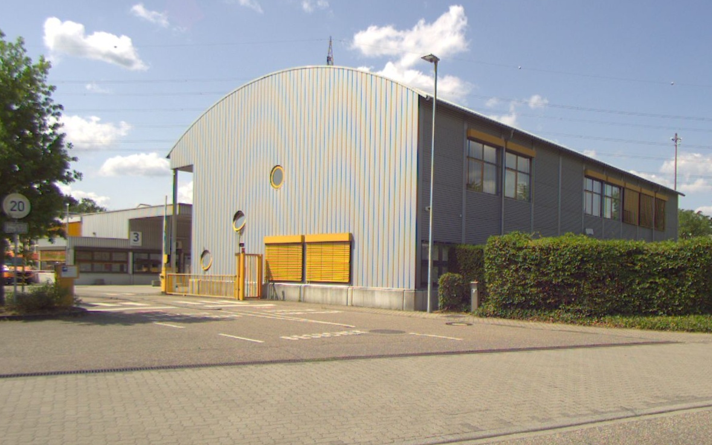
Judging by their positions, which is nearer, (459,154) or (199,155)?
(459,154)

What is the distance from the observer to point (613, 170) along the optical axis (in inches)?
1355

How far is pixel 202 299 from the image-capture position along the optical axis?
73.2 ft

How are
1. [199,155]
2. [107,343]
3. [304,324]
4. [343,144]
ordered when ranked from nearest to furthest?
[107,343] < [304,324] < [343,144] < [199,155]

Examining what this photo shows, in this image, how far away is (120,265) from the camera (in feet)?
154

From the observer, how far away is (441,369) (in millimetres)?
8534

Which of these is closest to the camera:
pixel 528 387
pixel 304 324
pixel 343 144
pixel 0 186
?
pixel 528 387

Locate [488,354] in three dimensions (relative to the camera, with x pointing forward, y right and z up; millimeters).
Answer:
(9950, 2268, -2172)

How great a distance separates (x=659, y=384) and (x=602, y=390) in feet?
3.25

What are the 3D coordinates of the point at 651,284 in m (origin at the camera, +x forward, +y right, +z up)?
(16.45, 8.38, -1.69)

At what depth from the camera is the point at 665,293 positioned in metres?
16.4

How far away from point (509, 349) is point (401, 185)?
1094 centimetres

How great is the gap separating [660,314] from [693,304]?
1405 mm

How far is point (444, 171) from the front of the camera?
22265 millimetres

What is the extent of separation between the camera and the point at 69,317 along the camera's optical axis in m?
14.5

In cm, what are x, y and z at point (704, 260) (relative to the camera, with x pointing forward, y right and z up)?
(1618, 972, -102)

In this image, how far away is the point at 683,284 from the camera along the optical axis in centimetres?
1601

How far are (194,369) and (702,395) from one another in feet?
22.4

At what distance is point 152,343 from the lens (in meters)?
10.5

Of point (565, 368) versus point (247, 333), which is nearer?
point (565, 368)

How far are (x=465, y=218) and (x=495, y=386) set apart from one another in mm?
15801

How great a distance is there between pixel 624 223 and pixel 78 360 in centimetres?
3384

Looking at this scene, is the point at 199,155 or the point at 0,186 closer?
the point at 0,186
